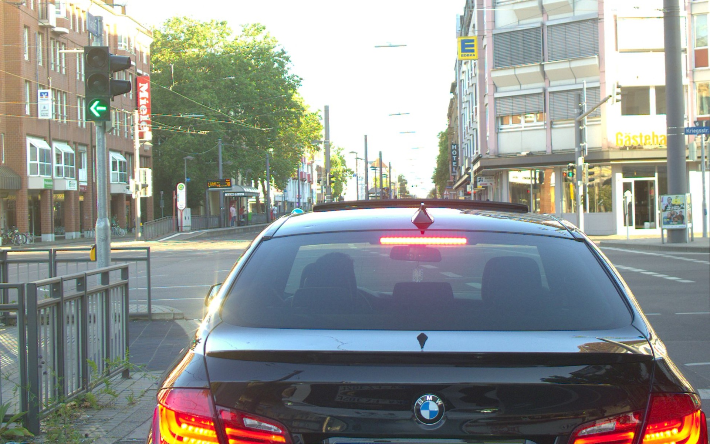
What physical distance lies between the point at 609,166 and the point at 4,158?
33.8 meters

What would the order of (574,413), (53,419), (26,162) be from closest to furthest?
(574,413) → (53,419) → (26,162)

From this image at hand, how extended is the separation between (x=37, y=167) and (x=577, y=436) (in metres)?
74.9

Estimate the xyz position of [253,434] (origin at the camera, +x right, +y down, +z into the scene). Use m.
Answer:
(-0.26, 0.58, 3.39)

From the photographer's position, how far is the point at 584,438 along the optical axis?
10.8 feet

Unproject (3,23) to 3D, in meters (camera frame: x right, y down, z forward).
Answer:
(-19.46, -10.72, 70.51)

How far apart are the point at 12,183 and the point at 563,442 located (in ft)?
232

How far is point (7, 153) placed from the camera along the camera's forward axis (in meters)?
70.6

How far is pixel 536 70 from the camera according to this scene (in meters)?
59.1

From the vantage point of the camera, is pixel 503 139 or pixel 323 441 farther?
pixel 503 139

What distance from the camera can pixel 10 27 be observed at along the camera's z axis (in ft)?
246

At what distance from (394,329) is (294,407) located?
27.5 inches

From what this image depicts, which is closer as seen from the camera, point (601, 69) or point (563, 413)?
point (563, 413)

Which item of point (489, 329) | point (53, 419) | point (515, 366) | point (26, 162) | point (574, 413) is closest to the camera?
point (574, 413)

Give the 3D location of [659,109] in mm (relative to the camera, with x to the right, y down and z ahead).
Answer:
(15132, -5288, 62565)

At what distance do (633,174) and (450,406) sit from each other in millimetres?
54901

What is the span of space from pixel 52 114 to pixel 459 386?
7727 cm

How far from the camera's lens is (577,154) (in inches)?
2248

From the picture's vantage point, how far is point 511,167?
60335 mm

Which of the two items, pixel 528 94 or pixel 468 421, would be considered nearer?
pixel 468 421

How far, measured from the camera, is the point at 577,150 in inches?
2279

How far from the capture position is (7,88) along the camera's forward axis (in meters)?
70.8

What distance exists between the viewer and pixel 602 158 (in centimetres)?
5623
